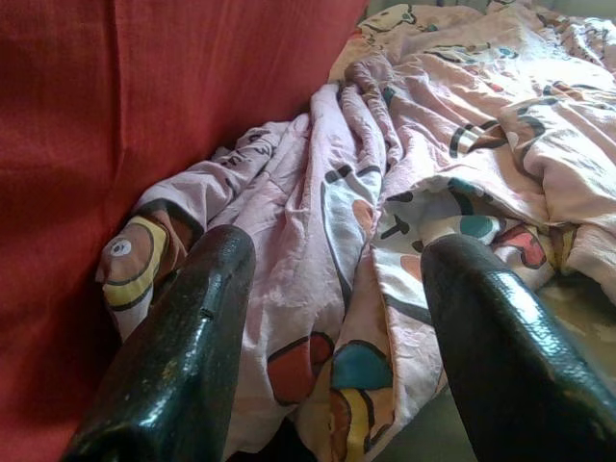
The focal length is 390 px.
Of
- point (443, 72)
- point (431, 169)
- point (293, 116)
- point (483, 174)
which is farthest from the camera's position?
point (443, 72)

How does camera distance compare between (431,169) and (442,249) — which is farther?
(431,169)

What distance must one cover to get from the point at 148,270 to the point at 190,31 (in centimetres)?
14.9

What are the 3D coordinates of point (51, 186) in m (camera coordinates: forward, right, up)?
(0.170, -0.114, 0.021)

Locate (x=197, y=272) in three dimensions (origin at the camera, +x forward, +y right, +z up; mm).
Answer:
(75, -21, -8)

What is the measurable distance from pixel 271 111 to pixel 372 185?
18.4 centimetres

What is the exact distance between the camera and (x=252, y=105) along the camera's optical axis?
0.431 metres

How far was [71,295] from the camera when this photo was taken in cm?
22.3

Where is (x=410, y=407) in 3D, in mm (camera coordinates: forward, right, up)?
(228, 61, -104)

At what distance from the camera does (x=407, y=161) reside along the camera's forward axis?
0.450 meters

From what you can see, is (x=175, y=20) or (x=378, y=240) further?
(x=378, y=240)

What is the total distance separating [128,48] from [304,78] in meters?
0.377

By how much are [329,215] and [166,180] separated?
13.7 centimetres

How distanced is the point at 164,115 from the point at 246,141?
16.2cm

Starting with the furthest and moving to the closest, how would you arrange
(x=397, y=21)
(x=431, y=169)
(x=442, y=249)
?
1. (x=397, y=21)
2. (x=431, y=169)
3. (x=442, y=249)

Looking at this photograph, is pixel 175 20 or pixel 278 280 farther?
pixel 278 280

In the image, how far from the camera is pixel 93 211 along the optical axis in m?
0.213

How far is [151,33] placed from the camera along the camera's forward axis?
0.191 metres

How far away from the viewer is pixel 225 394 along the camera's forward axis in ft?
0.234

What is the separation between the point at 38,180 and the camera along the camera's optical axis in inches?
6.39

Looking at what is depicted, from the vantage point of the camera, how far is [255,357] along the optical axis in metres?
0.257

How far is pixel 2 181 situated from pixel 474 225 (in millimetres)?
327

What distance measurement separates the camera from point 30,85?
0.139 meters
